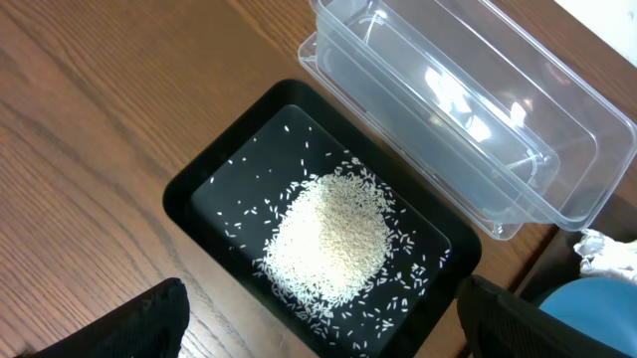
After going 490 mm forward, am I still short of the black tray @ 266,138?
Nope
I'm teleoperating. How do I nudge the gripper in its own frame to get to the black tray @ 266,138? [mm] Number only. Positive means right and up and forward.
-61, -44, 269
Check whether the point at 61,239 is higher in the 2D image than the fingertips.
Yep
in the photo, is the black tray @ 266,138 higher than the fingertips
Yep
